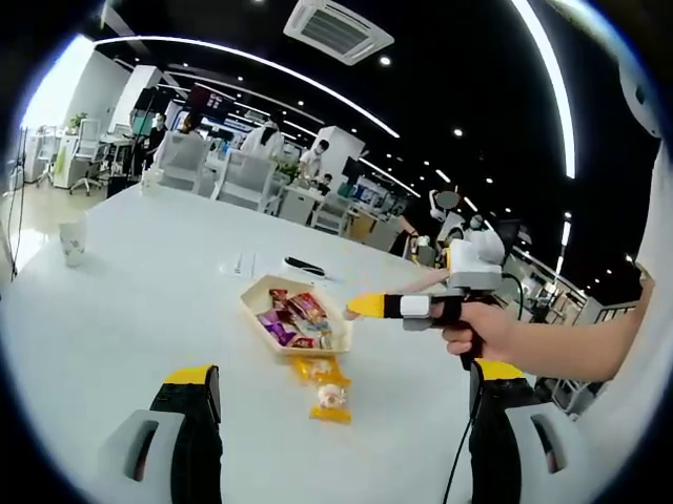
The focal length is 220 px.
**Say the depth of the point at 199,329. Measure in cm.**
26.3 cm

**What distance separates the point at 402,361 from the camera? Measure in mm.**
412 mm

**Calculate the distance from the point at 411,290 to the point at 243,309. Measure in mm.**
252 mm

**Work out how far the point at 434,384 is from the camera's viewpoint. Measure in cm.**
37.3 cm

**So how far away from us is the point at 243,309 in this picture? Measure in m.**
0.324 m

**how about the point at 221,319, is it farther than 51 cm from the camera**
nope

